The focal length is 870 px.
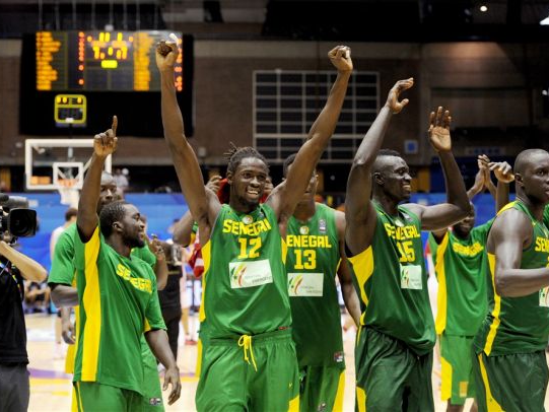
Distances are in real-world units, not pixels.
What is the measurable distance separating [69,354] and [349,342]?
7.72 m

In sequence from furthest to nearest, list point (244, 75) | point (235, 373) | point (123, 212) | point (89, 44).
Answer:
point (244, 75) → point (89, 44) → point (123, 212) → point (235, 373)

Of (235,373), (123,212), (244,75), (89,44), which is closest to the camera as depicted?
(235,373)

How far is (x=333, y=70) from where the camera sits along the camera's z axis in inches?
900

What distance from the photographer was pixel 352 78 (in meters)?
23.1

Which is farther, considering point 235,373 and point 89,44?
point 89,44

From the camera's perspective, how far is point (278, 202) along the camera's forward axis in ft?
15.0

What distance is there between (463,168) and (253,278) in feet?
61.7

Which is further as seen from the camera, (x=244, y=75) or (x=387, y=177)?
(x=244, y=75)

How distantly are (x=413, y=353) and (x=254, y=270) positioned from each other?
3.23 feet

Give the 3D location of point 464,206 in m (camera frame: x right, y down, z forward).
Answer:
(1.09, 0.00, 5.00)

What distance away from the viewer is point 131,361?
460cm

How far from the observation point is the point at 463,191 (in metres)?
4.99

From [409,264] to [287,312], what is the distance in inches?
29.3

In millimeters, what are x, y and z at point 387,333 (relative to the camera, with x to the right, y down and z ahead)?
(588, 665, 4535)

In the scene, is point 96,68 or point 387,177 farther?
point 96,68

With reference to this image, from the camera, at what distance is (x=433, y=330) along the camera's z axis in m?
4.59

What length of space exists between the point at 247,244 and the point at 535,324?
1.67 metres

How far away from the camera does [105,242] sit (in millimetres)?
4934

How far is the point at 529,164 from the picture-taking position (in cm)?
484

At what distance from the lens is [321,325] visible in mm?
5547

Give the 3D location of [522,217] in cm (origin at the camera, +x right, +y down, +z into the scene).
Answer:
(132, 6, 464)

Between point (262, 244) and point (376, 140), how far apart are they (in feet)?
2.57
